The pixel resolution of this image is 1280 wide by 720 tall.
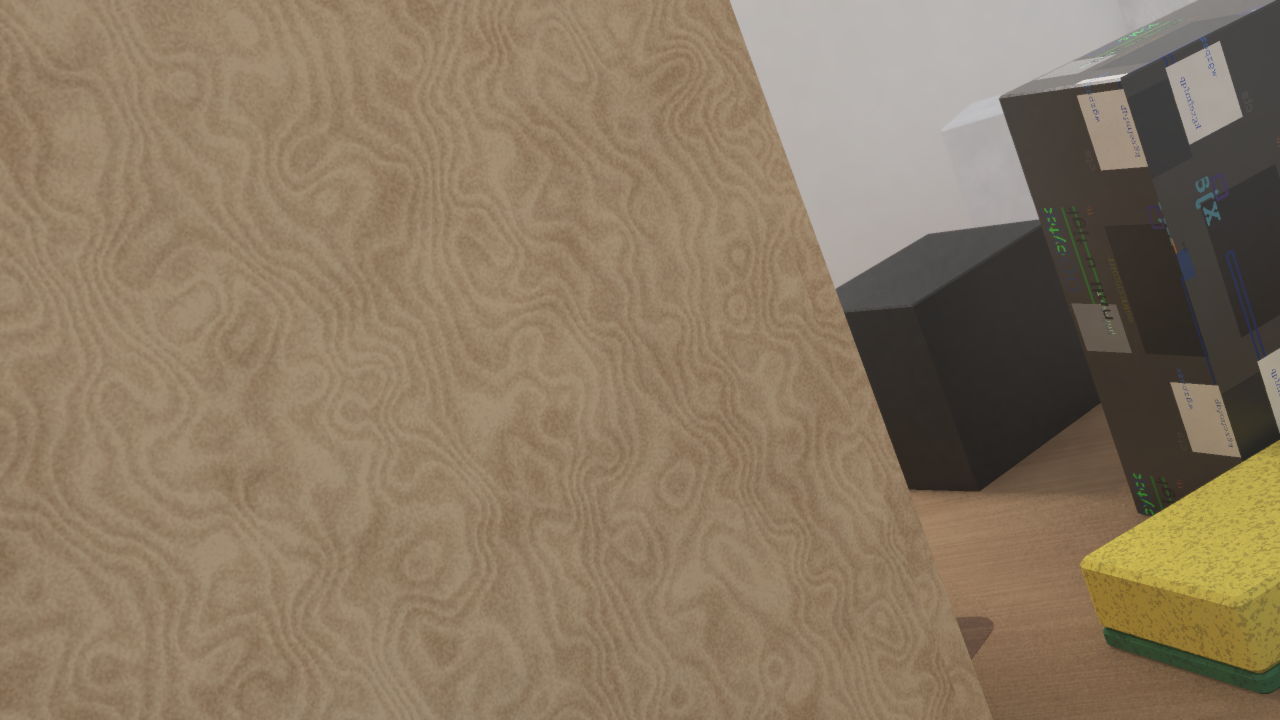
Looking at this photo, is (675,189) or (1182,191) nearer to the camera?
(675,189)

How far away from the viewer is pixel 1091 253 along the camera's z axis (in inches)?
23.36

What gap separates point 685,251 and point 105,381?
0.13m

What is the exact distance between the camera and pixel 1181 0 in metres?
4.02

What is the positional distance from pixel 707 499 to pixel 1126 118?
0.770ft

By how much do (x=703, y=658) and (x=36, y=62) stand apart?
183mm

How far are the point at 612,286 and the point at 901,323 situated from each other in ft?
1.13

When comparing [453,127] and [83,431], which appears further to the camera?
[453,127]

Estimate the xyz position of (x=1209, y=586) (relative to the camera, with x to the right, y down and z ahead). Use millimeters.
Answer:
(157, 62, 495)

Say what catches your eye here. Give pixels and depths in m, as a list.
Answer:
- box (969, 352): 0.711 m

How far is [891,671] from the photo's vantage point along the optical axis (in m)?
0.42

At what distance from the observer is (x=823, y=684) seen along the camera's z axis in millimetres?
408

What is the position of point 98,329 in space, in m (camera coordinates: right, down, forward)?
(-0.093, -0.005, 0.307)

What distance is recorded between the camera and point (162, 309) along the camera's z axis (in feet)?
1.03

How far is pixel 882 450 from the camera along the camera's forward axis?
43.3cm

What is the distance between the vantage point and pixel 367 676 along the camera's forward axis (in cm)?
33.6

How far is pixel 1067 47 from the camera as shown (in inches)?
166.67

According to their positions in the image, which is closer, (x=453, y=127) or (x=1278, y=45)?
(x=453, y=127)
